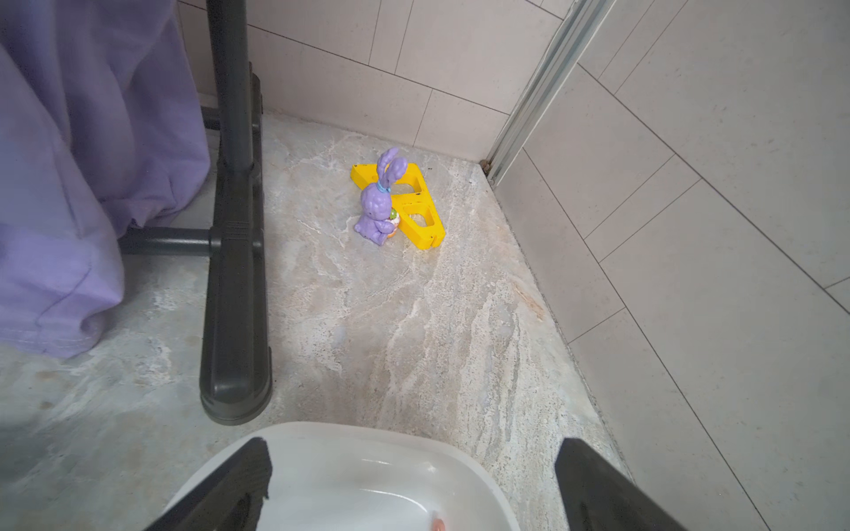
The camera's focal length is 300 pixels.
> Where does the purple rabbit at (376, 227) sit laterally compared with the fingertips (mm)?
left: 40
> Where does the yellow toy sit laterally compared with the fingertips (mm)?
right: 14
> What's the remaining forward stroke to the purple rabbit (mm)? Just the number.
239
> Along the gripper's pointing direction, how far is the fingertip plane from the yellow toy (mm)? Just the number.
264
